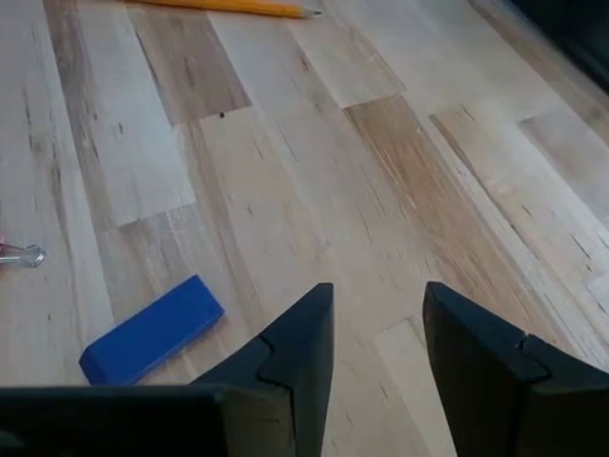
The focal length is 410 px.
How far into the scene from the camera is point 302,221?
18.9cm

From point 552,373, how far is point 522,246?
0.467ft

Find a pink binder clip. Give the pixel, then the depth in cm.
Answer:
(3, 254), 17.9 cm

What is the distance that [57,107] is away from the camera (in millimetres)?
221

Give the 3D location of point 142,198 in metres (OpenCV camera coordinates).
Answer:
(-0.072, -0.013, 0.194)

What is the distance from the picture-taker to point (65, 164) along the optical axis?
203mm

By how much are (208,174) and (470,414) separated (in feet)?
0.522

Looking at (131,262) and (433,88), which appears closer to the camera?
(131,262)

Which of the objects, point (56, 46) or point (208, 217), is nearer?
point (208, 217)

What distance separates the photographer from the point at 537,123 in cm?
22.6

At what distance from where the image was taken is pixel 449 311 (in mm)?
84

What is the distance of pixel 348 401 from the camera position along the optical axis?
15.0cm

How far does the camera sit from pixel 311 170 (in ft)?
0.669

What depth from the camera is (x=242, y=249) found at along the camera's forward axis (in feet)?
0.594

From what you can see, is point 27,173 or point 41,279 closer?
point 41,279

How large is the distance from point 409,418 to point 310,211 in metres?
0.096

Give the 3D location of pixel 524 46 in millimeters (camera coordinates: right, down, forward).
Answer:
(148, -123, 264)
